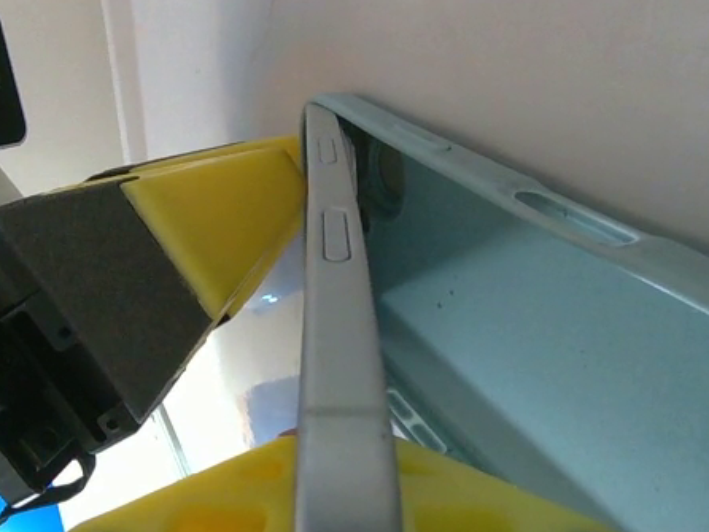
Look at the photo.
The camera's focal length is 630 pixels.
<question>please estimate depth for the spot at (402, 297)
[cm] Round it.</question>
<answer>16 cm</answer>
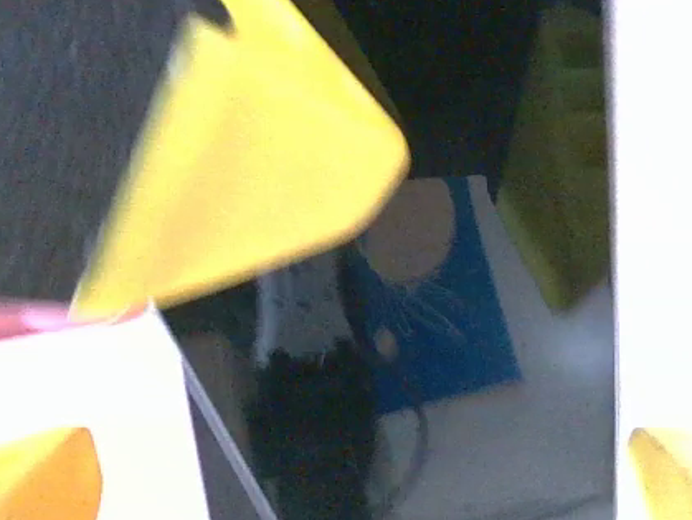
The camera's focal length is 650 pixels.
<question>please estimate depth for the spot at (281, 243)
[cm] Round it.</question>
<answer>8 cm</answer>
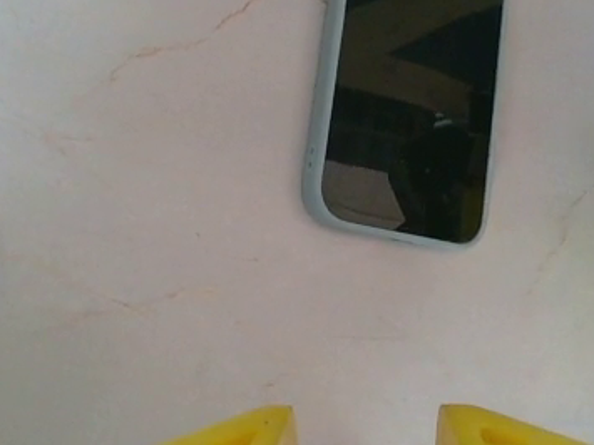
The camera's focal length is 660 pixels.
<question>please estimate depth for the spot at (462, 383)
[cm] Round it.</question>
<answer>24 cm</answer>
